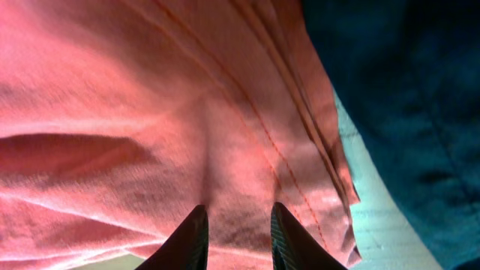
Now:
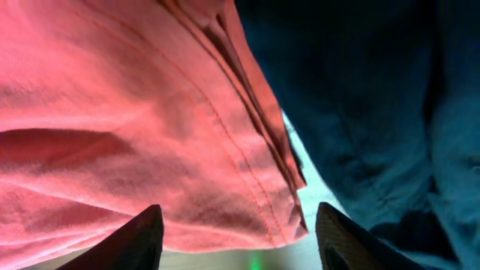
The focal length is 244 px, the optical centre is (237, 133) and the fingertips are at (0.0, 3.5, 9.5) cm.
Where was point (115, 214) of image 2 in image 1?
[134, 232]
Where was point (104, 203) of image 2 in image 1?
[122, 221]
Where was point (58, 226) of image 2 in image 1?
[70, 243]
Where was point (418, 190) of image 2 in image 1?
out of view
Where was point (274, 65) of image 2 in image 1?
[341, 51]
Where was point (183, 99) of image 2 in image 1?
[217, 97]
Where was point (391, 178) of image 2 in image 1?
out of view
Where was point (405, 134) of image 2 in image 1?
out of view
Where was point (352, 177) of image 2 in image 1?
[444, 200]
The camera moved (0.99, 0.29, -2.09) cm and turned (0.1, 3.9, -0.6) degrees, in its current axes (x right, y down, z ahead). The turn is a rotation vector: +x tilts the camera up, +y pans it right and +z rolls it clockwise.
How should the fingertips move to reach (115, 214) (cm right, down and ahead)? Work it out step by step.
In image 1: (134, 232)
Lens distortion: small
Without the rotation = (134, 232) rotated by (-0.1, -3.9, 0.6) degrees = (113, 234)
Parallax in y = 234 − 214 = 20 px
Pixels from centre = 234 − 133 = 101 px
Depth = (focal length × move down − pixels from centre × move ahead) / parallax = (244 × 0.29 − 101 × (-2.09)) / 20 = (70.76 − (-211.09)) / 20 = 281.85 / 20 = 14.1 cm
Right of the camera ≈ -7.2 cm
Down from the camera ≈ 4.7 cm
From the fingertips = (right, down, depth) − fingertips = (-7.2, 4.7, 14.1) − (0.0, 3.5, 9.5) = (-7.2, 1.2, 4.6) cm
If I closed now, would that point be between the fingertips? no
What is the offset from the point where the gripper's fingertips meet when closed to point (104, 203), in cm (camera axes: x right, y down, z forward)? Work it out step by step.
In image 1: (122, 221)
Lens distortion: small
Without the rotation = (122, 221) rotated by (-0.1, -3.9, 0.6) degrees = (100, 223)
Parallax in y = 223 − 203 = 20 px
Pixels from centre = 223 − 133 = 90 px
Depth = (focal length × move down − pixels from centre × move ahead) / parallax = (244 × 0.29 − 90 × (-2.09)) / 20 = (70.76 − (-188.1)) / 20 = 258.86 / 20 = 12.9 cm
Right of the camera = (x − centre x) × depth / focal length = (104 − 237) × 12.9 / 244 = -7.0 cm
Down from the camera = (y − centre y) × depth / focal length = (203 − 133) × 12.9 / 244 = 3.7 cm
From the fingertips = (right, down, depth) − fingertips = (-7.0, 3.7, 12.9) − (0.0, 3.5, 9.5) = (-7.0, 0.2, 3.4) cm
If I closed now, would that point be between the fingertips? no
